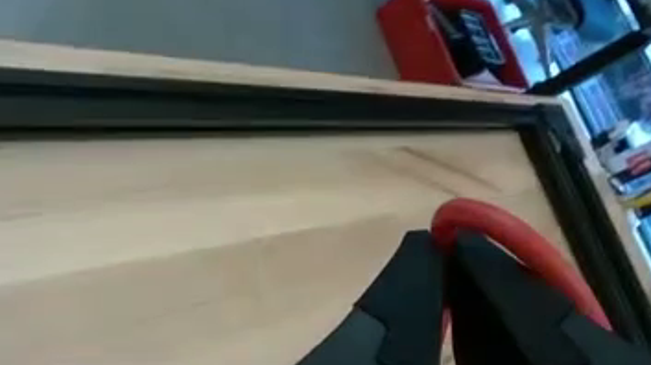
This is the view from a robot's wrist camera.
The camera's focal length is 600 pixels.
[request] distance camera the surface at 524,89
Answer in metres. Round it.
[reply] Measured from the camera, the surface at 524,89 is 2.24 m away.
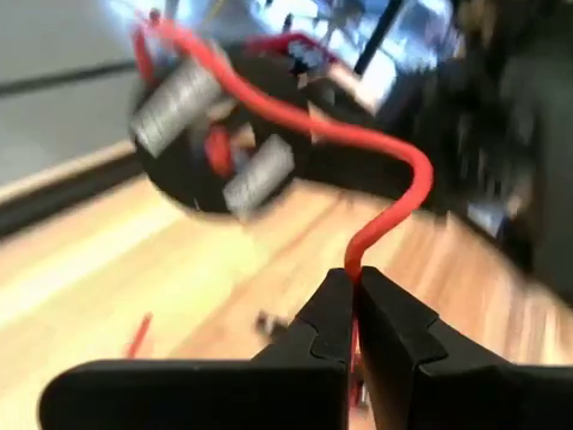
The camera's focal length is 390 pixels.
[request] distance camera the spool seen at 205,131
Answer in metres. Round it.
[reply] Measured from the camera, the spool seen at 205,131 is 0.14 m away.
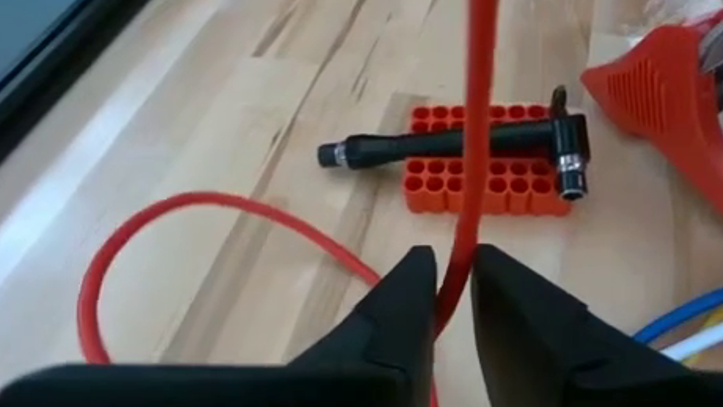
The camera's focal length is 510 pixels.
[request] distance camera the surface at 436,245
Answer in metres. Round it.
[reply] Measured from the camera, the surface at 436,245 is 0.19 m away.
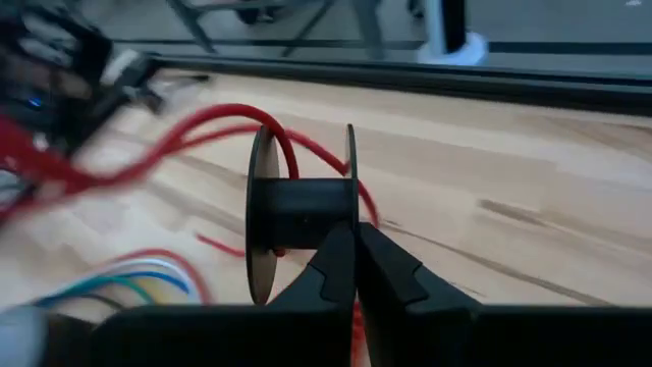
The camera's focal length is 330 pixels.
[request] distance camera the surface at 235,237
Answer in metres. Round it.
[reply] Measured from the camera, the surface at 235,237 is 0.31 m away.
